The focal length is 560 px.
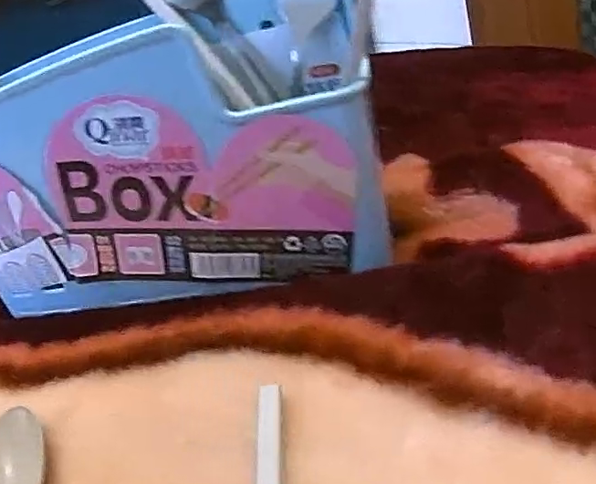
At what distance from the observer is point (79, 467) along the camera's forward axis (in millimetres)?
153

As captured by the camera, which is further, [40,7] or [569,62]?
[40,7]

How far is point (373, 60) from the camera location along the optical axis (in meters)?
0.459

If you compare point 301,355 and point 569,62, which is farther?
point 569,62

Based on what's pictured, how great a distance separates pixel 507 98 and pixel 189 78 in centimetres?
23.5

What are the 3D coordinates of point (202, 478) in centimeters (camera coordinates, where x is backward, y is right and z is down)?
(-14.1, -2.6, 6.4)

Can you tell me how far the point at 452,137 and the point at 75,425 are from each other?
0.765ft

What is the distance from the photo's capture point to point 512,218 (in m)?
0.239

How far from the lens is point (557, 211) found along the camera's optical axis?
234mm

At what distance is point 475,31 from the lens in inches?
52.35

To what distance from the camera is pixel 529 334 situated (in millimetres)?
161

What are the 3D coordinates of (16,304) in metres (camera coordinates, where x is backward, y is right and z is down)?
(-0.247, -0.135, 0.024)

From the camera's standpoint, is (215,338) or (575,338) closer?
(575,338)

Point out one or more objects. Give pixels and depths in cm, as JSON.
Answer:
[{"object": "blue utensil box", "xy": [161, 187], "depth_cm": 19.7}]

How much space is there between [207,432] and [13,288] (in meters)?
0.142

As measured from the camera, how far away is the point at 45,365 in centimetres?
20.3

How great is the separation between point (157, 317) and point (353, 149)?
0.322 feet

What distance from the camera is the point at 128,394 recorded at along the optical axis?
0.579ft
